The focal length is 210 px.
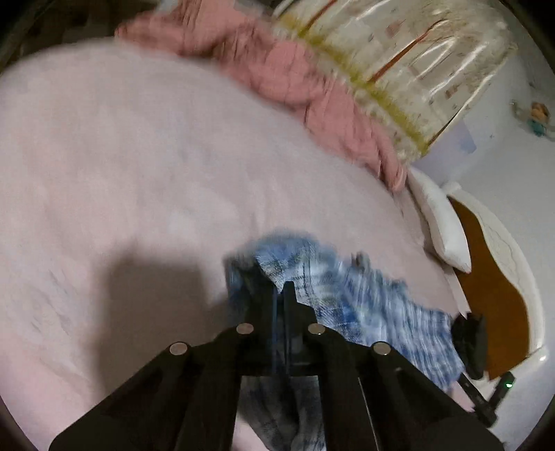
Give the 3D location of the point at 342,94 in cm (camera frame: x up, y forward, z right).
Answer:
(64.0, 80.8, 31.1)

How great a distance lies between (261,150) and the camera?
1.319 feet

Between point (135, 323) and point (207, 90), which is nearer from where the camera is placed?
point (135, 323)

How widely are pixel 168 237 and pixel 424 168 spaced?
1637 millimetres

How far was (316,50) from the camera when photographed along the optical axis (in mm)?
792

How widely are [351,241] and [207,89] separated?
1.682 feet

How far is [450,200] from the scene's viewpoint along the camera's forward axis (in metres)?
1.170

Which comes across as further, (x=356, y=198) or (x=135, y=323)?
(x=356, y=198)

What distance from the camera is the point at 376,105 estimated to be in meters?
0.970

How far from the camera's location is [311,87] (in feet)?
2.421

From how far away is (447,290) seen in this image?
2.686 ft

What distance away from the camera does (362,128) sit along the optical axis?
888mm

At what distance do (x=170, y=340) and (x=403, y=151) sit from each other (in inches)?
56.74

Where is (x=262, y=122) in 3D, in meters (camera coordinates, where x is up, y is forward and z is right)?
(0.288, 0.510, -0.034)

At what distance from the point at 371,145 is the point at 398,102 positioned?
0.375m

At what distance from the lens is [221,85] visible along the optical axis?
534mm

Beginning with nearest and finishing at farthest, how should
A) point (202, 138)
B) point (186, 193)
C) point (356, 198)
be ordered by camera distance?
point (186, 193) → point (202, 138) → point (356, 198)

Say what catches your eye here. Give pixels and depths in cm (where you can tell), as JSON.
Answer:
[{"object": "blue plaid garment", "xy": [350, 298]}, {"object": "pink bed sheet", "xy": [138, 166], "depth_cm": 19.2}]
